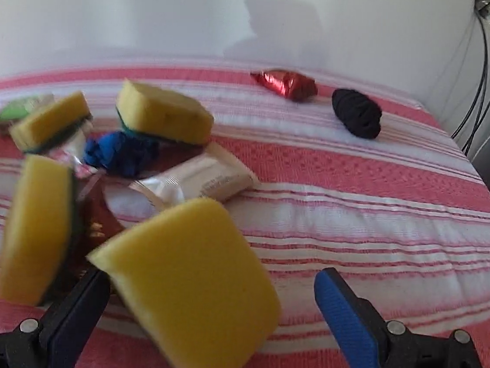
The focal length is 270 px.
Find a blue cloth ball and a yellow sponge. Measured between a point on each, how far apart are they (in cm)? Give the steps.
Blue cloth ball: at (121, 154), depth ≈ 19.0 cm
Yellow sponge: at (195, 300), depth ≈ 9.2 cm
Gap in the image plane ≈ 9.1 cm
Depth gap = 19.0 - 9.2 = 9.8 cm
Distance = √(gap in the image plane² + depth gap²) = √(9.1² + 9.8²) = 13.4 cm
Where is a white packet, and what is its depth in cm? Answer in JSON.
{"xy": [204, 178], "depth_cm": 17.2}
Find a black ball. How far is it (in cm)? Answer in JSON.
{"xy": [359, 112], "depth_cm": 23.5}
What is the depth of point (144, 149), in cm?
19.6
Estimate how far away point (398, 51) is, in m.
0.325
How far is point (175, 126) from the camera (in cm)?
18.8
